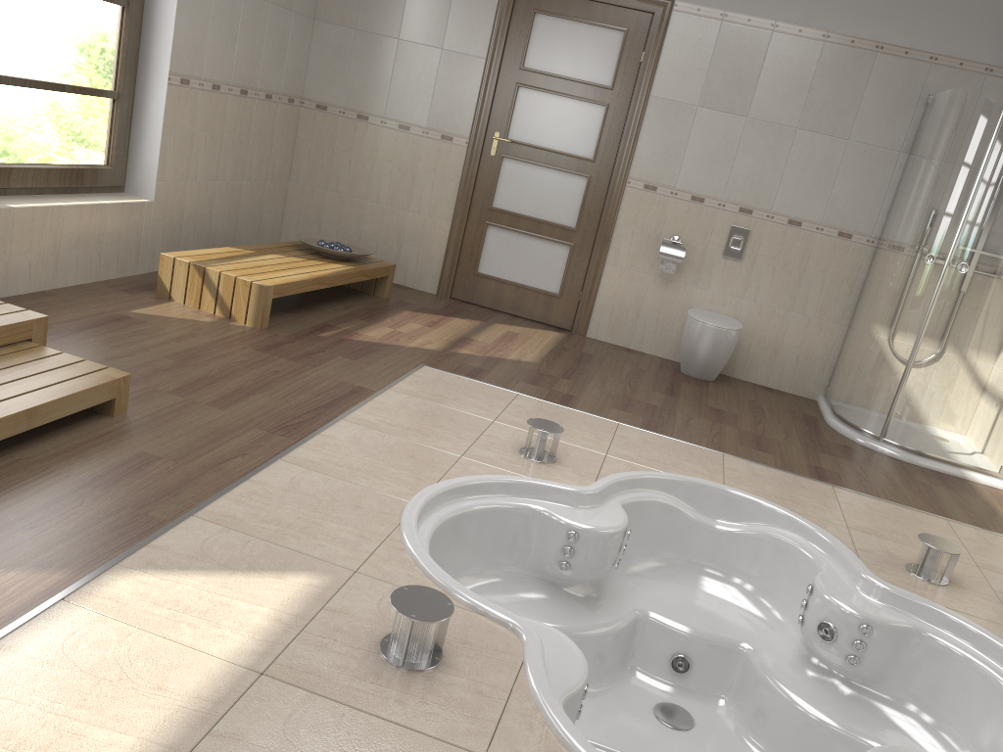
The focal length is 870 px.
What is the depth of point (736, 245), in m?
5.430
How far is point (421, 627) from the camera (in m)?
1.946
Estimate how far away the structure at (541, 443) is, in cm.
343.1
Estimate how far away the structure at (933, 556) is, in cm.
317.2
